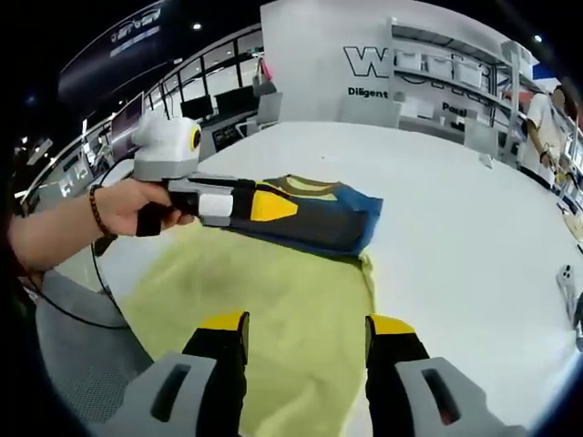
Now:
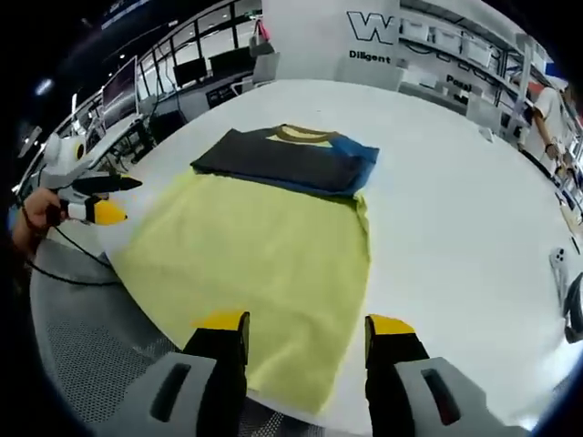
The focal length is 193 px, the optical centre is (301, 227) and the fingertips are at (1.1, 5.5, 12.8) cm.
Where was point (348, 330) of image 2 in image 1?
[354, 387]
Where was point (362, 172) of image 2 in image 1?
[367, 228]
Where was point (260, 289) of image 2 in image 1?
[266, 349]
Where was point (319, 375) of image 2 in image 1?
[326, 426]
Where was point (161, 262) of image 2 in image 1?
[169, 313]
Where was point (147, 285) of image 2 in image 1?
[154, 332]
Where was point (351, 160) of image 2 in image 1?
[355, 215]
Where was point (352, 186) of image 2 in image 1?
[358, 244]
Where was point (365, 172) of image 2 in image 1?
[370, 227]
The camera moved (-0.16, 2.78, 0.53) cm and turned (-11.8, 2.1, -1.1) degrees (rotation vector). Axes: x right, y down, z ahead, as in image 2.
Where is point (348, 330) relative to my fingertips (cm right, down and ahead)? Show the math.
Match in image 1: (354, 387)
Lens distortion: too large to triangulate
Depth ≈ 15.4 cm
Right of the camera ≈ 4.2 cm
Down from the camera ≈ 9.3 cm
From the fingertips = (right, down, depth) - fingertips = (4.2, 9.3, 15.4) - (1.1, 5.5, 12.8) = (3.1, 3.8, 2.6) cm
Between the fingers? no
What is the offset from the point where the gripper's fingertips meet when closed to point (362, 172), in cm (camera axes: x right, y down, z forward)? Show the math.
Match in image 1: (367, 228)
Lens distortion: too large to triangulate
Depth ≈ 26.5 cm
Right of the camera ≈ 8.8 cm
Down from the camera ≈ -8.1 cm
From the fingertips = (right, down, depth) - fingertips = (8.8, -8.1, 26.5) - (1.1, 5.5, 12.8) = (7.7, -13.6, 13.7) cm
Between the fingers? no
